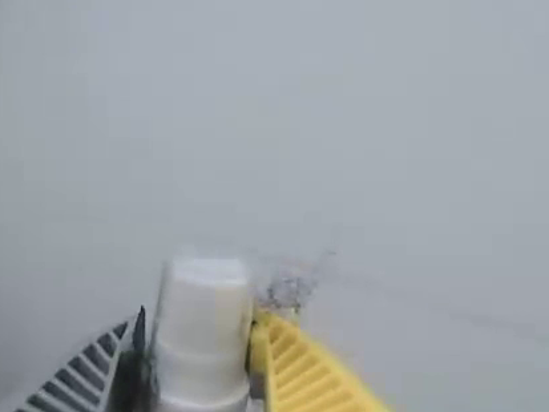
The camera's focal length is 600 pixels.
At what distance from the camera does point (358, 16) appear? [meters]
Approx. 0.768 m
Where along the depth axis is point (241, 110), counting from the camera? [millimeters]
Approx. 879 mm
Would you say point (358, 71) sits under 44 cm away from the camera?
No
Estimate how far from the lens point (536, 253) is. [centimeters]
Approx. 65.5 cm
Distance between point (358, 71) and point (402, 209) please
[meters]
Approx. 0.181 m
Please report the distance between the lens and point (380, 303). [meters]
Approx. 0.753 m
